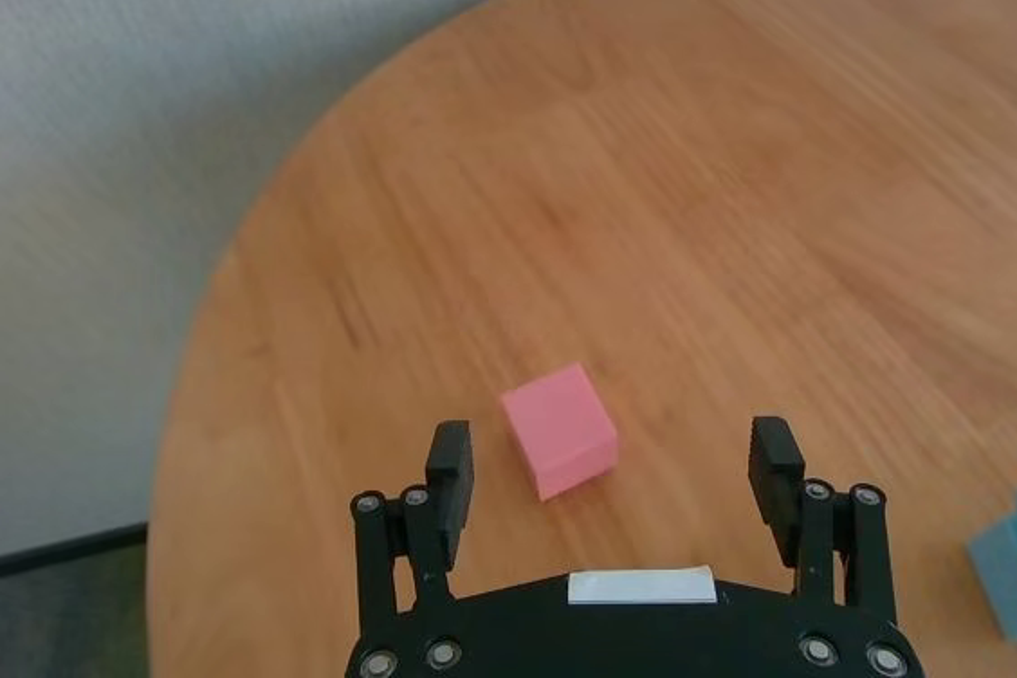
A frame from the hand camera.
**I'm about to grab the pink block. How wide is it, in inches?**
1.2 inches

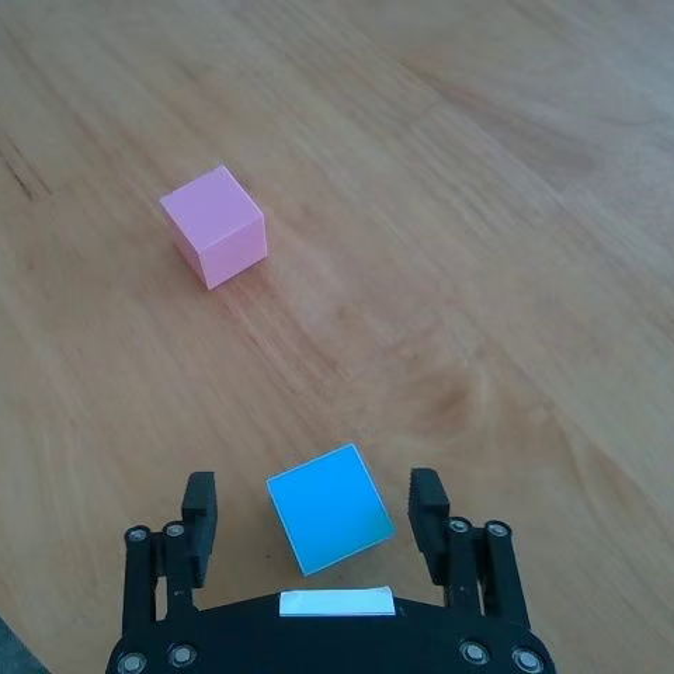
**I'm about to grab the light blue cube at x=330, y=506. How wide is it, in inches?**
1.2 inches

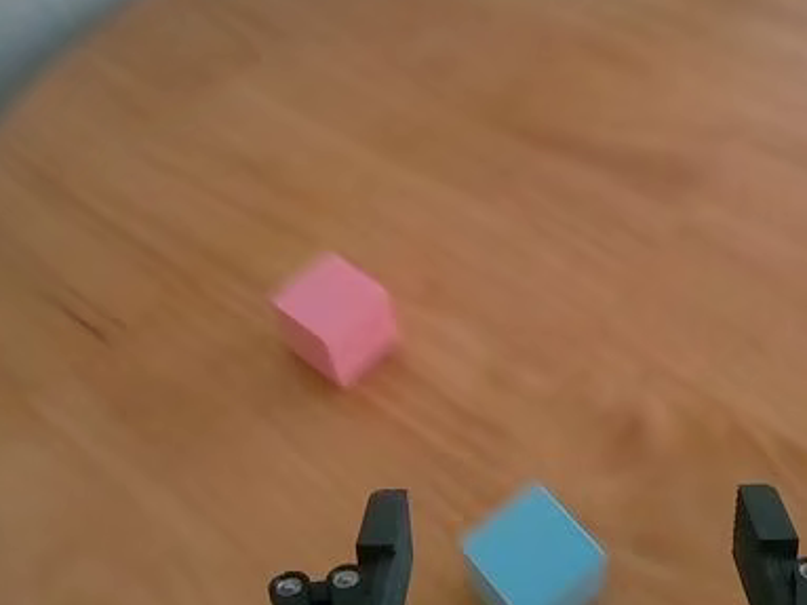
**I'm about to grab the pink cube at x=336, y=315. How wide is it, in inches?**
1.7 inches

